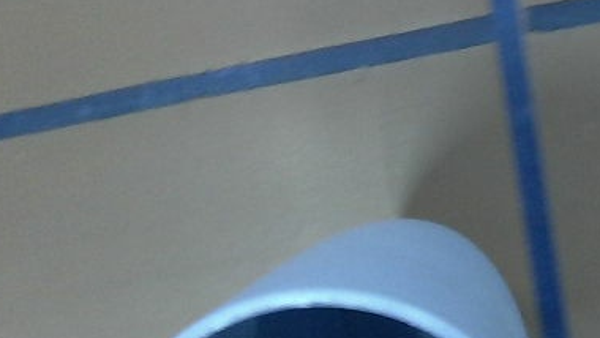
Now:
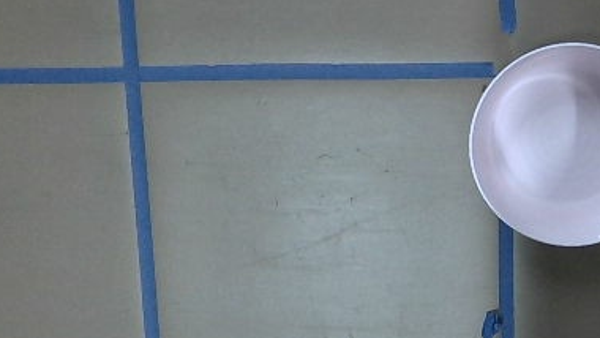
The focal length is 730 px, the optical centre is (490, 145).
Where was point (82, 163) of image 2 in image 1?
out of view
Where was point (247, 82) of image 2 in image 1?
out of view
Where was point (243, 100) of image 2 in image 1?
out of view
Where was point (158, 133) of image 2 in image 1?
out of view
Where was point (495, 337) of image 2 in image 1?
out of view
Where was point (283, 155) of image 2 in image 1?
out of view
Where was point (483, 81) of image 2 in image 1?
out of view
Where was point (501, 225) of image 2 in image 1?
out of view
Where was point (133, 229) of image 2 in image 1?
out of view
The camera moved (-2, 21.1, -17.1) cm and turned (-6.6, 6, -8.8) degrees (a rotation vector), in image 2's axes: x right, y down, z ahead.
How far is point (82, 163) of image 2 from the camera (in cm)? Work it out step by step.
Match in image 1: out of view, so can't triangulate
Depth by eye ≈ 47.7 cm
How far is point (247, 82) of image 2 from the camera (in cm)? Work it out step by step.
Match in image 1: out of view, so can't triangulate
Depth by eye ≈ 46.7 cm
